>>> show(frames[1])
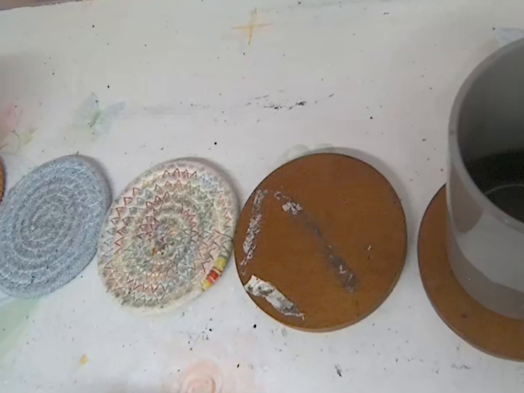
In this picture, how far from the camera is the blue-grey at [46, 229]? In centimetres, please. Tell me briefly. Looks like 37.5 centimetres.
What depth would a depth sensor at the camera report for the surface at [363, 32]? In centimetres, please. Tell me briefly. It's roughly 36.1 centimetres from the lens.
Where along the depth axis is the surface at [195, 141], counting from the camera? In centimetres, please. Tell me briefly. It's 37.0 centimetres away.
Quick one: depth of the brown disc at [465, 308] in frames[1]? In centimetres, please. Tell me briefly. Somewhere near 25.0 centimetres.
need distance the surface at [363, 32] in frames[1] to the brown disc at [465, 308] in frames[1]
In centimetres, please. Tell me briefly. About 20.9 centimetres.
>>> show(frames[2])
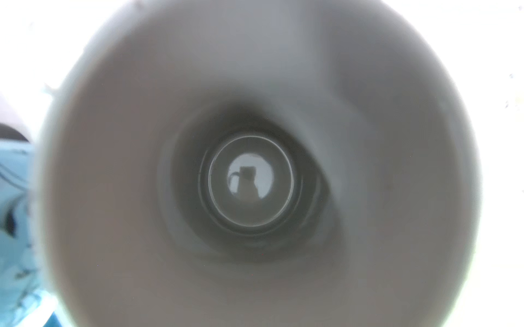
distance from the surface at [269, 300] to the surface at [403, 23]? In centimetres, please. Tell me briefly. Estimated: 10.0 centimetres.
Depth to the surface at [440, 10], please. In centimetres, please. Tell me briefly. The depth is 16.4 centimetres.
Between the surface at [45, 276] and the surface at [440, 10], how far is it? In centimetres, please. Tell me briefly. My estimate is 29.9 centimetres.
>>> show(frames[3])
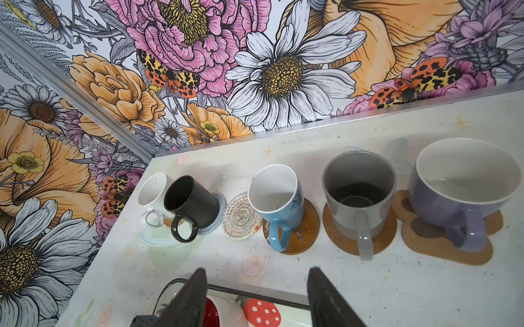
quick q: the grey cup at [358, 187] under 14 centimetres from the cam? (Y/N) N
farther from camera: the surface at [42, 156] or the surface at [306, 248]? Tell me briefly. The surface at [42, 156] is the farther one.
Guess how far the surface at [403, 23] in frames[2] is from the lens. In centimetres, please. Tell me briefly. Approximately 5.8 centimetres.
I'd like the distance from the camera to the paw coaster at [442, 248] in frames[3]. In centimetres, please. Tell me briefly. The paw coaster at [442, 248] in frames[3] sits about 24.9 centimetres away.
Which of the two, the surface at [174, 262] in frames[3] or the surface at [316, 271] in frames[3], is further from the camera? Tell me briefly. The surface at [174, 262] in frames[3] is the farther one.
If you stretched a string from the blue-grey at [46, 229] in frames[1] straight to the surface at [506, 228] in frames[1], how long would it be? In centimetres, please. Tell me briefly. I'd say 32.9 centimetres.
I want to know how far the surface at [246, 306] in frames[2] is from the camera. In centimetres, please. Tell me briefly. I'd say 6.8 centimetres.
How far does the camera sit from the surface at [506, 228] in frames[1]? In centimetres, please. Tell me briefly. Maybe 15.3 centimetres.
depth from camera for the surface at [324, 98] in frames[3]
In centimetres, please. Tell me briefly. The camera is 45.1 centimetres from the surface at [324, 98] in frames[3].
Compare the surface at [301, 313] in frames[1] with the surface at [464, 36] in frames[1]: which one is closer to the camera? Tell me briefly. The nearer one is the surface at [301, 313] in frames[1].
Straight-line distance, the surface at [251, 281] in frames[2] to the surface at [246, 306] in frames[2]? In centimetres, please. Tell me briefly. Roughly 1.4 centimetres.
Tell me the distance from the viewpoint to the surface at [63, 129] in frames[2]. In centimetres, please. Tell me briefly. Somewhere near 6.0 centimetres.
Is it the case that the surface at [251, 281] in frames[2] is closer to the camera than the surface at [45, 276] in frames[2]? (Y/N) N
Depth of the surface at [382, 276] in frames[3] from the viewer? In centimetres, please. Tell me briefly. I'd estimate 26.3 centimetres.
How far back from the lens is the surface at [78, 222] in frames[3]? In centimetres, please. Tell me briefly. The camera is 58.5 centimetres from the surface at [78, 222] in frames[3].
